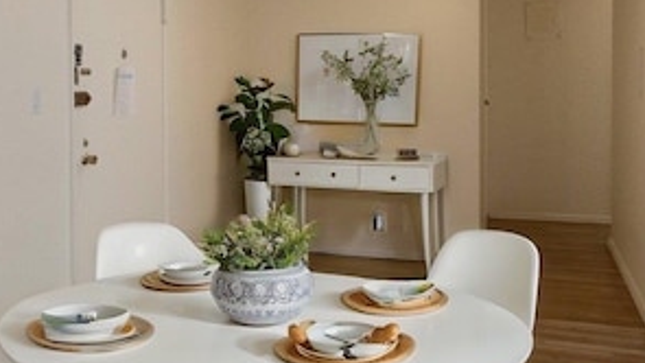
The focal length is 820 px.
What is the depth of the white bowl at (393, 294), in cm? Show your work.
Opposite edges: (361, 290), (435, 289)
Actual span ~ 18.4 cm
Span in pixels = sqrt((435 - 361)**2 + (290 - 289)**2) = 74 px
Distance from the camera = focal length * actual span / span in pixels = 820 * 18.4 / 74 = 203.9 cm
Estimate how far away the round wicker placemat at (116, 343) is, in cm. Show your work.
Opposite edges: (26, 336), (155, 331)
Actual span ~ 27.3 cm
Span in pixels = sqrt((155 - 26)**2 + (336 - 331)**2) = 129 px
Distance from the camera = focal length * actual span / span in pixels = 820 * 27.3 / 129 = 173.5 cm
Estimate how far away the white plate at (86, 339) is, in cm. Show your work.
Opposite edges: (40, 335), (137, 332)
Actual span ~ 20.3 cm
Span in pixels = sqrt((137 - 40)**2 + (335 - 332)**2) = 97 px
Distance from the camera = focal length * actual span / span in pixels = 820 * 20.3 / 97 = 171.6 cm
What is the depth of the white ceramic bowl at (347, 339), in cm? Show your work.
Opposite edges: (306, 336), (397, 342)
Actual span ~ 18.4 cm
Span in pixels = sqrt((397 - 306)**2 + (342 - 336)**2) = 91 px
Distance from the camera = focal length * actual span / span in pixels = 820 * 18.4 / 91 = 165.8 cm
